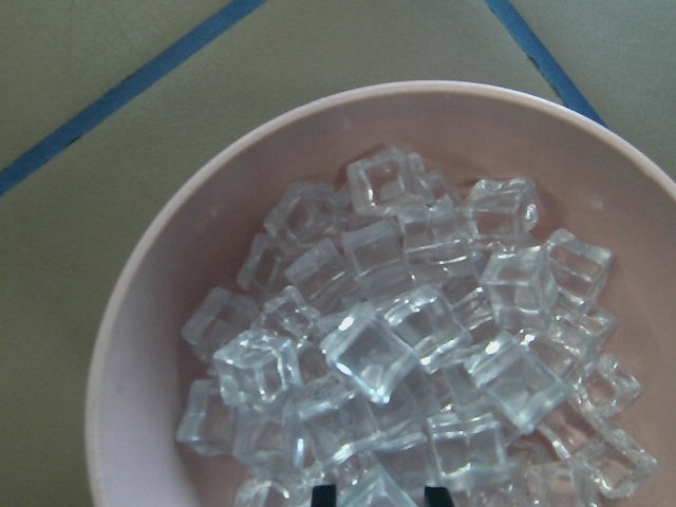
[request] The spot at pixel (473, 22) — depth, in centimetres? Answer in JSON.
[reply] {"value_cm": 24.7}
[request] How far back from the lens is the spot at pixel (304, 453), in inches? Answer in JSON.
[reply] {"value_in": 6.9}
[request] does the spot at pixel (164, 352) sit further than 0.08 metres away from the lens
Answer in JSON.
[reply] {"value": true}
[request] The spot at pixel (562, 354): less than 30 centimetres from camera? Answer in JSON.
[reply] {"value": true}
